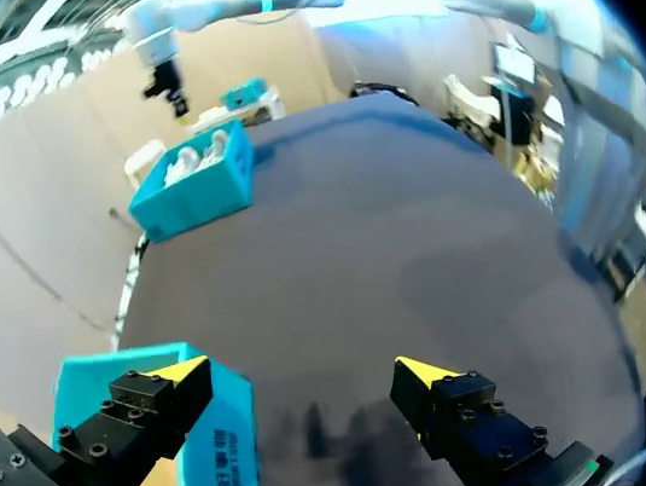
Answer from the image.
| depth excess of the point at x=149, y=111 over the point at x=257, y=155 | 1109 mm |
| the point at x=331, y=151 depth from viewpoint | 695 mm |
| the point at x=319, y=470 / the point at x=257, y=155 distance | 839 mm |
| distance from camera to the point at x=169, y=108 | 2077 mm |
| the point at x=286, y=473 camera range | 209 mm |
| point-to-point distance the point at x=149, y=111–the point at x=336, y=88 | 1881 mm |
